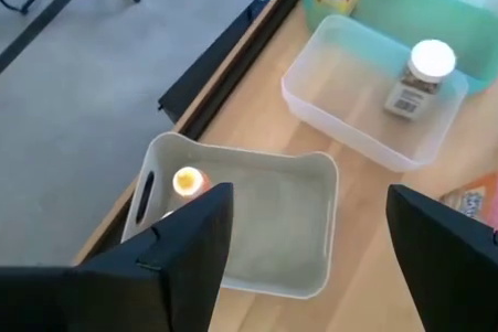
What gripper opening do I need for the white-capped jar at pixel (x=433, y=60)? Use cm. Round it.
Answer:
4cm.
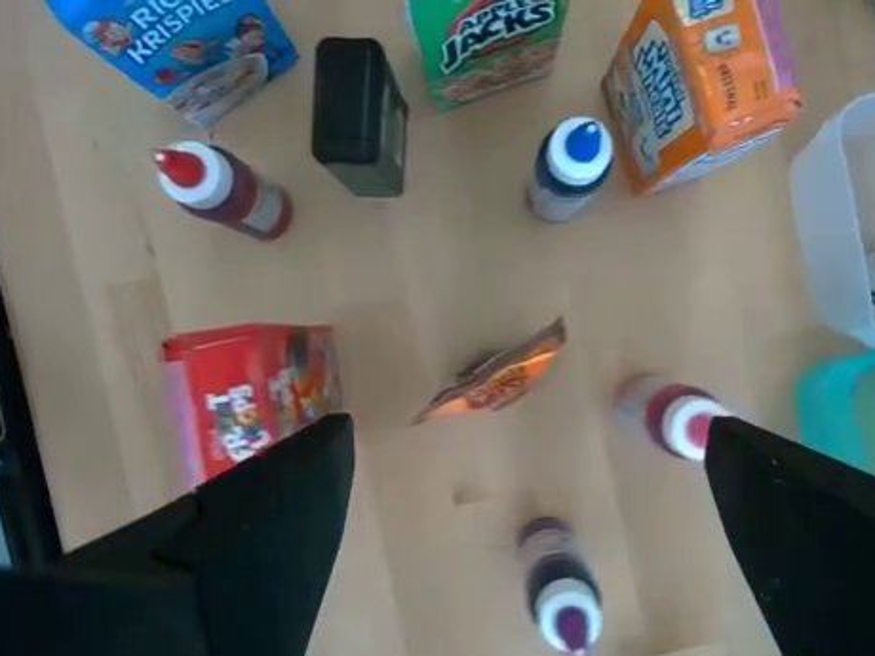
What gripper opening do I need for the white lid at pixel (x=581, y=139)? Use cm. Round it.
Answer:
3cm.
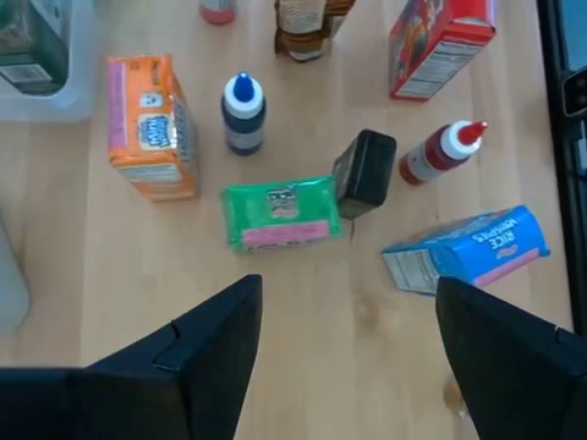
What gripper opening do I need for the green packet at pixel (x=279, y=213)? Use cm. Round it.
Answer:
4cm.
